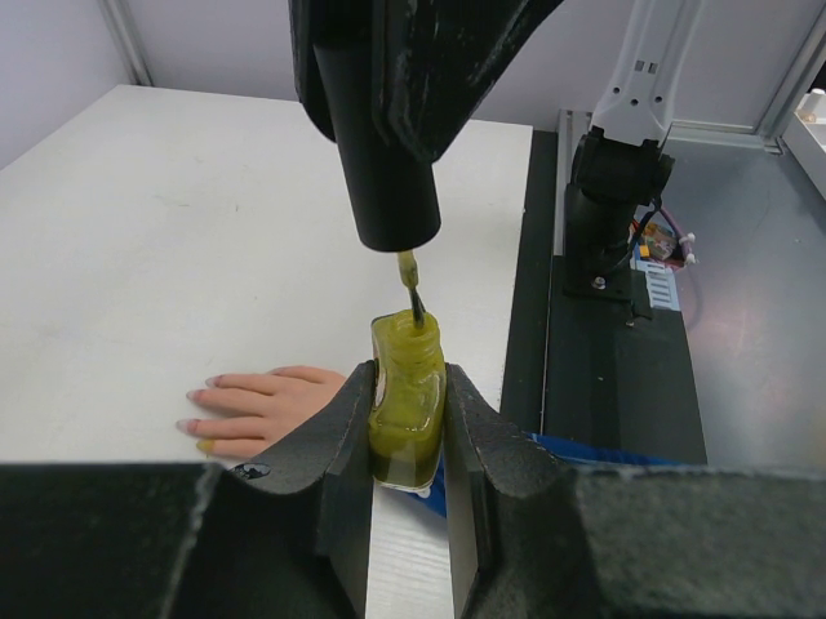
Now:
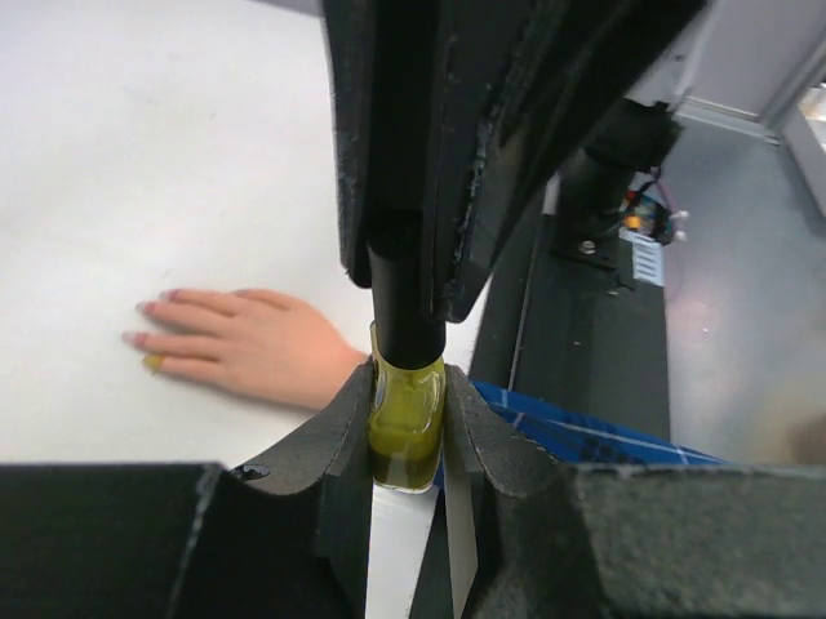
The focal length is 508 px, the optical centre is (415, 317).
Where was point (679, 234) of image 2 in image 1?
[690, 256]
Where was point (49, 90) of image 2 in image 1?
[95, 208]
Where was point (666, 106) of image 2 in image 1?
[655, 143]
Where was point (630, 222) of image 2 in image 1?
[640, 251]
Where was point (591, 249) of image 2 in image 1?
[603, 285]
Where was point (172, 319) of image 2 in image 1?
[219, 403]
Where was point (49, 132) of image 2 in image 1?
[97, 245]
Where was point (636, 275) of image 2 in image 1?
[652, 303]
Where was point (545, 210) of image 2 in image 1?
[555, 252]
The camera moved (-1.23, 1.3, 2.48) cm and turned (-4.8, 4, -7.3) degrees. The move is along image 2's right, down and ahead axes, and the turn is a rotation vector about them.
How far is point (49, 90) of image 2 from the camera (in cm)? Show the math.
Match in image 1: (95, 208)
Lens distortion: small
Without the rotation = (95, 208) rotated by (4.8, -4, 7.3) degrees = (55, 111)
Shift in y = 111 − 90 = 21 px
Pixels from centre = 111 − 317 = -206 px
Depth = (focal length × move down − pixels from centre × move ahead) / shift = (508 × 1.3 − (-206) × 2.48) / 21 = (660.4 − (-510.88)) / 21 = 1171.28 / 21 = 55.8 cm
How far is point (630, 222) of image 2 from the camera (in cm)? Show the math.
Match in image 1: (640, 251)
Lens distortion: small
Without the rotation = (640, 251) rotated by (4.8, -4, 7.3) degrees = (610, 236)
Shift in x = 610 − 630 = -20 px
Pixels from centre = 610 − 415 = 195 px
Depth = (focal length × move right − pixels from centre × move ahead) / shift = (508 × (-1.23) − 195 × 2.48) / (-20) = (-624.84 − 483.6) / (-20) = -1108.44 / (-20) = 55.4 cm
